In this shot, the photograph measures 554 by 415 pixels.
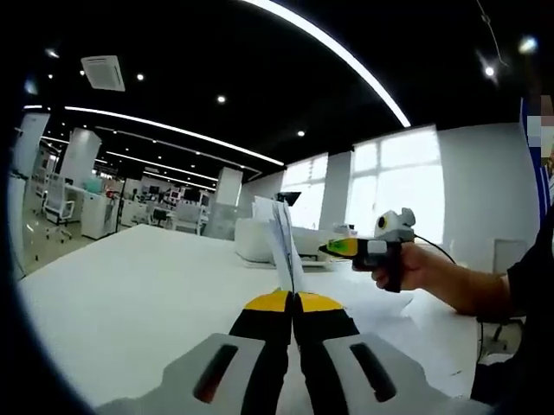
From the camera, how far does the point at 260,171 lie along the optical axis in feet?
19.706

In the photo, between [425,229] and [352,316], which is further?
[425,229]

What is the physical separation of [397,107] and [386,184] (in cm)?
125.8

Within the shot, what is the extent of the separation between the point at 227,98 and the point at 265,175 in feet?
12.008

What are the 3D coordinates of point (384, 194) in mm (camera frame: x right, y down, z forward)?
(1511, -193, 2626)

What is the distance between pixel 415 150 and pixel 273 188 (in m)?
4.196

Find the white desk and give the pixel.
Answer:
(131, 285)

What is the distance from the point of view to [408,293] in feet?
1.261

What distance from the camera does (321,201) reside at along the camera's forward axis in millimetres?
3743

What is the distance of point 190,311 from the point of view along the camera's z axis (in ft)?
0.613

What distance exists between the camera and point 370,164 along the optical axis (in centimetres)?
295.6

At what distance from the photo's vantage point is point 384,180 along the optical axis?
266.7cm

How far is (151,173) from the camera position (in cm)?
514.4

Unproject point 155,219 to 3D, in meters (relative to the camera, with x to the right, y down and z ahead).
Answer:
(-3.403, 0.306, 3.688)

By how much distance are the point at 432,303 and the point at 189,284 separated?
52.8 cm

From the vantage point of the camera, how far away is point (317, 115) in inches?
119.62

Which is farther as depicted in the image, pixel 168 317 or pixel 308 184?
pixel 308 184

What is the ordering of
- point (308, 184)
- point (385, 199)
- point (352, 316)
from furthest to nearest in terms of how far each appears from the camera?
point (308, 184)
point (385, 199)
point (352, 316)
